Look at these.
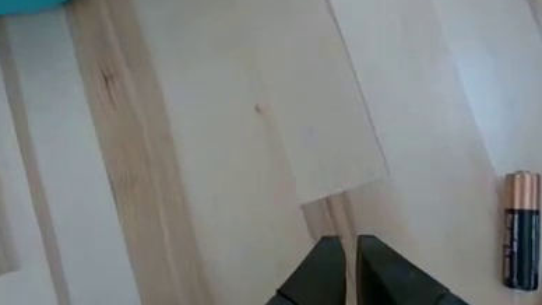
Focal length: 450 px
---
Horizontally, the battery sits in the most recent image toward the right.
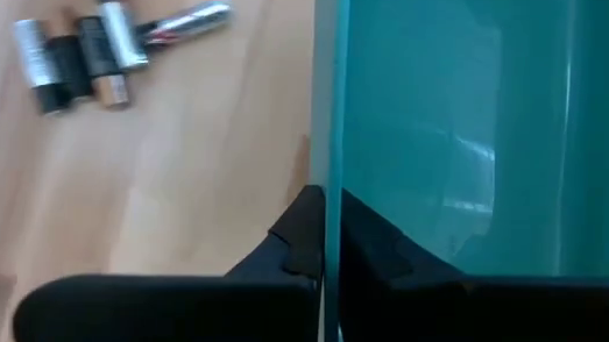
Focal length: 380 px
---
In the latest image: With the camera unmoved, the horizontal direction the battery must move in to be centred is right.
